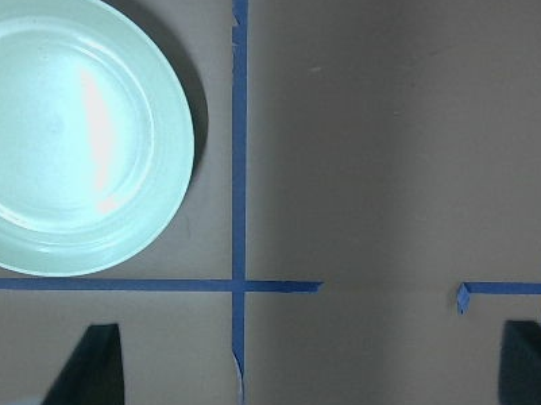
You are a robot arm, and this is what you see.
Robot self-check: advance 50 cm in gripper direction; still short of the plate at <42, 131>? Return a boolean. False
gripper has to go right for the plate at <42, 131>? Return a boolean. False
